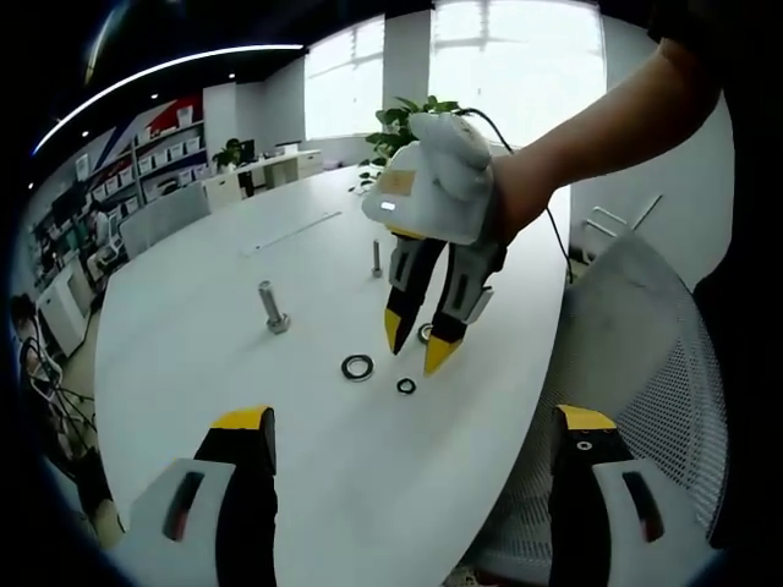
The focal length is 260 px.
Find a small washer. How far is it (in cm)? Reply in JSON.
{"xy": [351, 360], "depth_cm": 26.8}
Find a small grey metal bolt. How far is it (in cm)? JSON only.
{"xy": [278, 323], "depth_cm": 29.4}
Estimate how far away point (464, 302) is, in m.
0.189
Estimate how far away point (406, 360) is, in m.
0.271
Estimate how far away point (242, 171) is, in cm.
208.4
